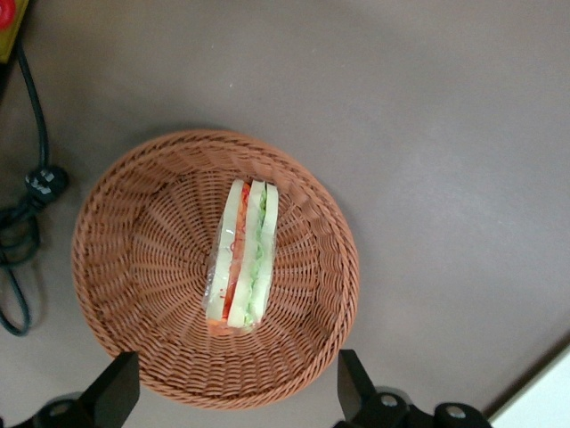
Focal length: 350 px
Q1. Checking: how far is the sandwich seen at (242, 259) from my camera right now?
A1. About 29.3cm from the camera.

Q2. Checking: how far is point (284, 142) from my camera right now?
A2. About 36.2cm from the camera.

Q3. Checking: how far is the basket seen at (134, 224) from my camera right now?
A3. About 37.9cm from the camera.

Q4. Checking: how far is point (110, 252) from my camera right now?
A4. About 37.0cm from the camera.

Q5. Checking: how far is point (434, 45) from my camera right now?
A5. About 33.2cm from the camera.

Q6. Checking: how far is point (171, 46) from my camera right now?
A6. About 35.3cm from the camera.

